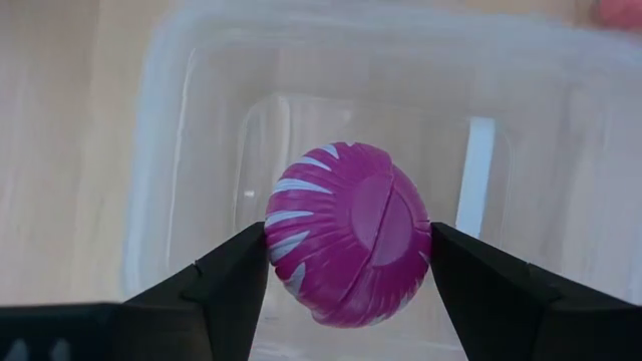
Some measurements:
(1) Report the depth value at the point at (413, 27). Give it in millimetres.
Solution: 157
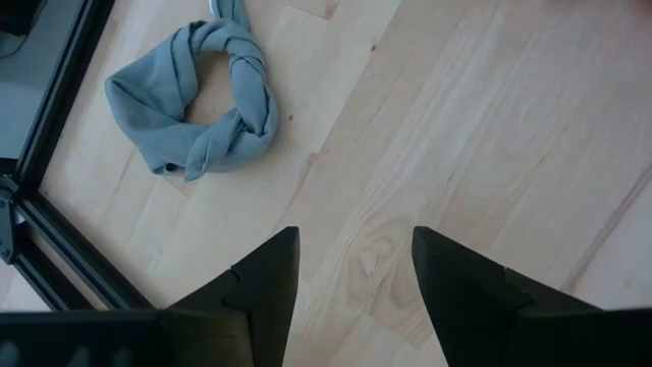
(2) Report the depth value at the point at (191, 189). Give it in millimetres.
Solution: 310
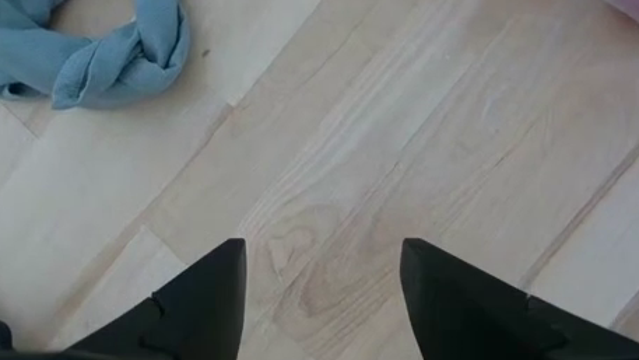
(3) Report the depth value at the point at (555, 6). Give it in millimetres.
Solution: 260
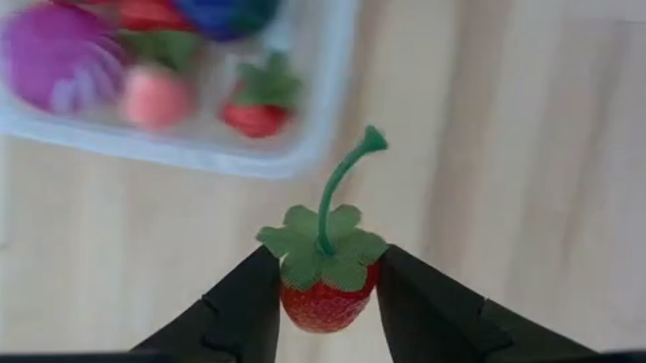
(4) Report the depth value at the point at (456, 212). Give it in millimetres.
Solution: 222
